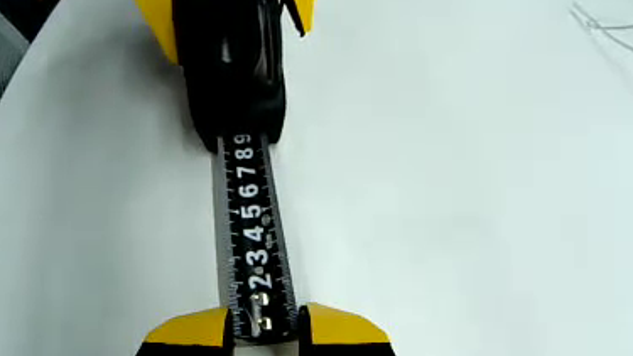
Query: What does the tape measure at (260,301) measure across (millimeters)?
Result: approximately 26mm
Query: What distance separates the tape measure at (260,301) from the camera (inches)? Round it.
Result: approximately 5in
